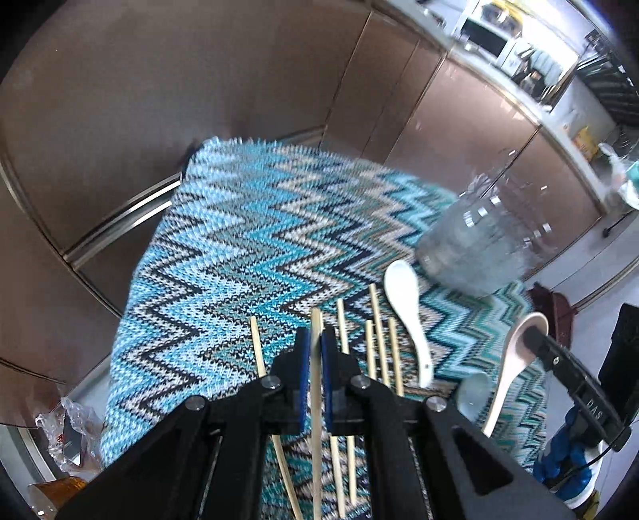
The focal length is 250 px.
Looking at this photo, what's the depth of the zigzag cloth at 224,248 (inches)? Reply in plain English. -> The distance from the camera to the zigzag cloth at 224,248 is 9 inches.
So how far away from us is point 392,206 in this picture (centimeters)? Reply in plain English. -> Seen from the camera, point 392,206 lies at a depth of 32 centimeters.
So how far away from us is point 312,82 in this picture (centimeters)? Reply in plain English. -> Seen from the camera, point 312,82 lies at a depth of 35 centimeters.
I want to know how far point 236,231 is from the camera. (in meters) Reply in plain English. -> Measured from the camera, point 236,231 is 0.24 meters away.
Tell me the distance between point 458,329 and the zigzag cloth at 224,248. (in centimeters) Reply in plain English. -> The vector from point 458,329 to the zigzag cloth at 224,248 has a length of 28 centimeters.
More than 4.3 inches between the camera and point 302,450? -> yes
